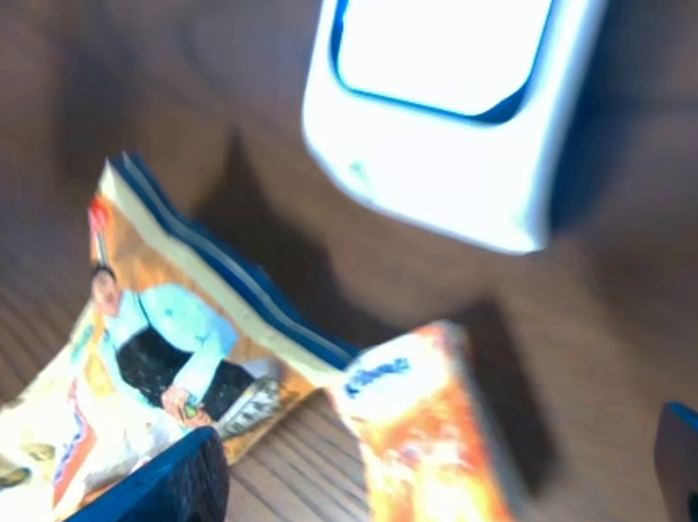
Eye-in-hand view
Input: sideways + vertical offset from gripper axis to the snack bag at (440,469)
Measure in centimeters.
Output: right: 0.4 centimeters / down: 5.6 centimeters
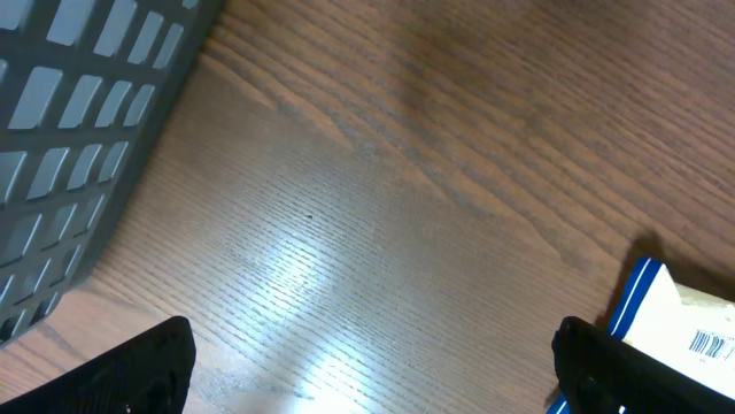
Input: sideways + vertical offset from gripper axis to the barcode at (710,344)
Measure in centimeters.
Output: right: 23.9 centimeters / down: 12.8 centimeters
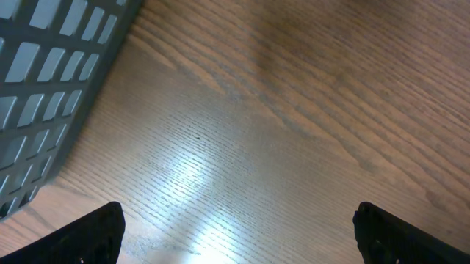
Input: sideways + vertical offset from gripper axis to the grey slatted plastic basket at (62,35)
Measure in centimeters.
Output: left: 11.3 centimeters / up: 6.1 centimeters
